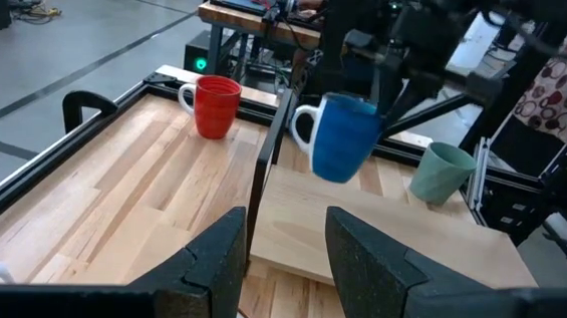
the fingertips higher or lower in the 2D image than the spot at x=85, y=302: Higher
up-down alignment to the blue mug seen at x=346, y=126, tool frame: Down by 3.7 cm
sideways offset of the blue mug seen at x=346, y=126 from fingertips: Right by 9.5 cm
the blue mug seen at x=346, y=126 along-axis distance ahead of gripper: 29.7 cm
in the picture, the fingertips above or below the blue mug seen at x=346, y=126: Below
